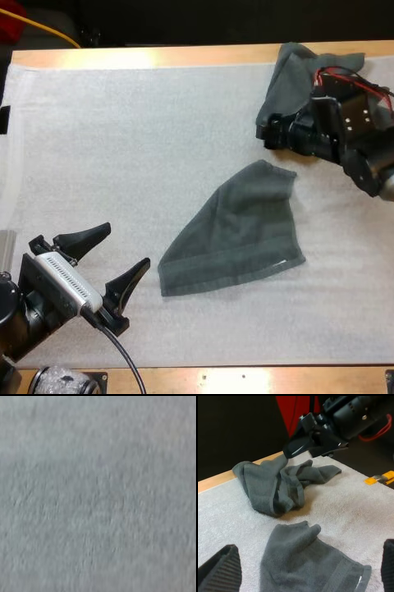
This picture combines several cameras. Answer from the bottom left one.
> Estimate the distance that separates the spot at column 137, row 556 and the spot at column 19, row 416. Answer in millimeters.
169 mm
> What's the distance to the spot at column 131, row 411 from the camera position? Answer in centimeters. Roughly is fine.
42 cm
